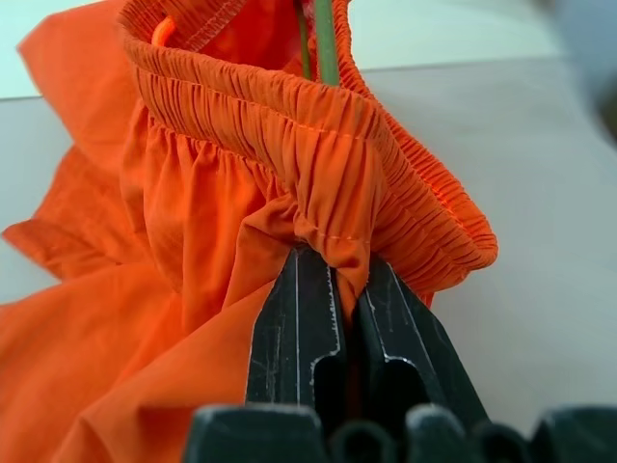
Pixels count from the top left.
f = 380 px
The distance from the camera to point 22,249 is 9.1 inches.
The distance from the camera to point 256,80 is 3.0 inches.
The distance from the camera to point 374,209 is 2.8 inches.
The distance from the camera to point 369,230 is 2.8 inches.
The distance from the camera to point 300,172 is 2.8 inches.
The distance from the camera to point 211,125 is 3.8 inches.
